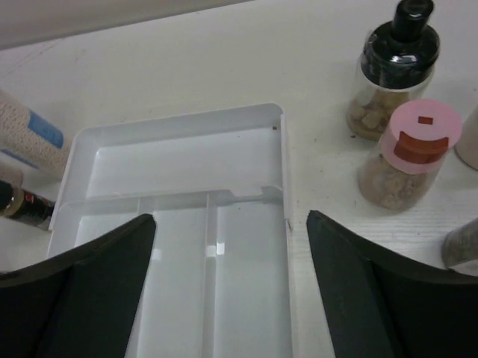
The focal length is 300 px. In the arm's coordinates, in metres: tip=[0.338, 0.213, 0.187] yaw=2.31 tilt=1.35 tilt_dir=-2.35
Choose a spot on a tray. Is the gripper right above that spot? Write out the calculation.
Tray: at (179, 161)
Where the gripper would land: (276, 272)
Offset right in the picture ~ -0.112 m
Offset up in the picture ~ 0.140 m
Picture right, in the arm's axes = (cos(yaw), sin(yaw)) = (cos(2.31), sin(2.31)) = (-0.674, 0.739)
Picture up, in the arm's axes = (-sin(yaw), cos(yaw)) = (-0.739, -0.674)
Move = offset right * picture right + offset up * picture up = -0.112 * (-0.674, 0.739) + 0.140 * (-0.739, -0.674) = (-0.028, -0.177) m
Target = tip + move = (0.338, 0.213) + (-0.028, -0.177) = (0.310, 0.036) m
Distance to move = sqrt((-0.028)**2 + (-0.177)**2) = 0.179 m
Lined up (within 0.02 m)? 0.179 >= 0.02, so no
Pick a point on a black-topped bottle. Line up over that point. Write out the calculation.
Black-topped bottle: at (392, 74)
Where the gripper would land: (276, 272)
Offset right in the picture ~ 0.118 m
Offset up in the picture ~ 0.133 m
Picture right, in the arm's axes = (cos(yaw), sin(yaw)) = (cos(2.31), sin(2.31)) = (-0.674, 0.739)
Picture up, in the arm's axes = (-sin(yaw), cos(yaw)) = (-0.739, -0.674)
Move = offset right * picture right + offset up * picture up = 0.118 * (-0.674, 0.739) + 0.133 * (-0.739, -0.674) = (-0.178, -0.002) m
Target = tip + move = (0.338, 0.213) + (-0.178, -0.002) = (0.160, 0.211) m
Distance to move = sqrt((-0.178)**2 + (-0.002)**2) = 0.178 m
Already lined up (within 0.02 m)? 0.178 >= 0.02, so no
